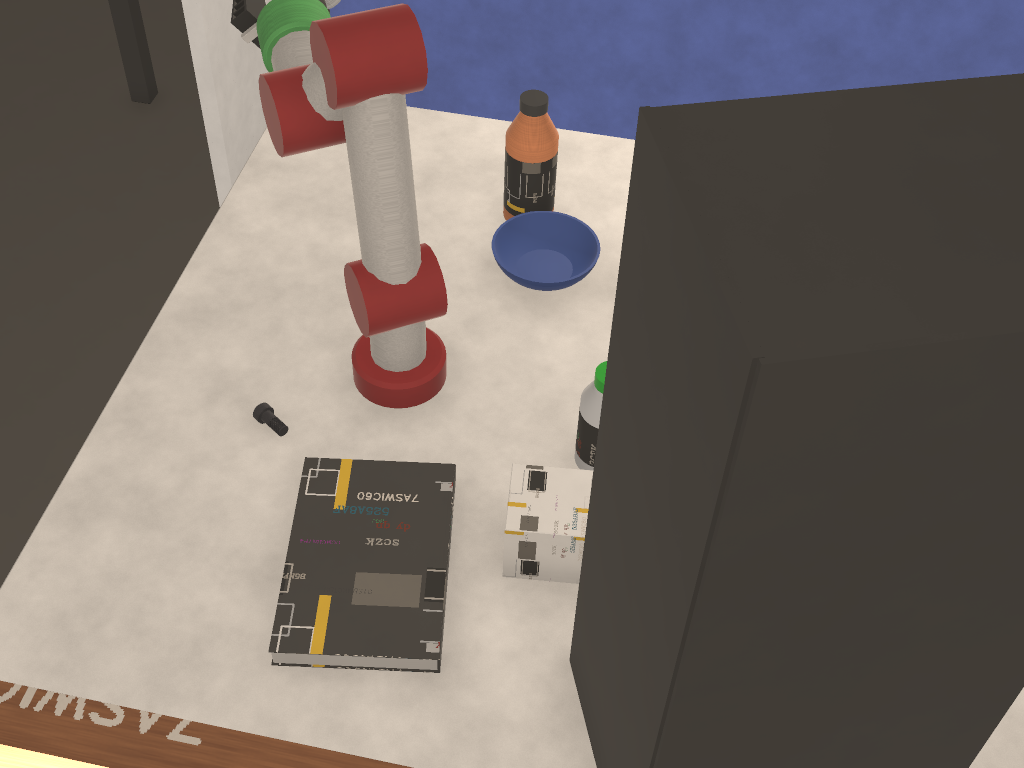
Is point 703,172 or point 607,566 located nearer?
point 703,172

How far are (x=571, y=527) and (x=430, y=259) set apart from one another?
278mm

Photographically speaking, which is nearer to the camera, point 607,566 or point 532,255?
point 607,566

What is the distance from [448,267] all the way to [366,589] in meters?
0.427

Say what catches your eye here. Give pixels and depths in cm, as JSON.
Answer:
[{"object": "bowl", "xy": [545, 250], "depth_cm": 134.4}, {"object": "book", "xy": [366, 567], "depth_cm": 103.8}]

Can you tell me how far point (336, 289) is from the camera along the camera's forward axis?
1.298 m

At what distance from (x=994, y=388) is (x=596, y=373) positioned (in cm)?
54.7

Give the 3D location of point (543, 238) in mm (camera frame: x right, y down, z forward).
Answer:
(34, -159, 1346)

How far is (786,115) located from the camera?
2.005 feet

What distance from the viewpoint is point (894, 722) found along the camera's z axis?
78.3 centimetres

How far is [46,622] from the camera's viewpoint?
1018 millimetres

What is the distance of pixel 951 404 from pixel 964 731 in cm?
36.9

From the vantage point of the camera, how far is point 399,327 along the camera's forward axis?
1.128 meters

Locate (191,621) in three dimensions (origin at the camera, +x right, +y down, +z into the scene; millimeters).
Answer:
(-266, 197, 1023)

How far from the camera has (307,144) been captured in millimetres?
1029

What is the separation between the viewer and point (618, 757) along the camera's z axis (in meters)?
0.860

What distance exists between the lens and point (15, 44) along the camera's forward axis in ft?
10.142

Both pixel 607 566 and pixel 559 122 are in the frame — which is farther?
pixel 559 122
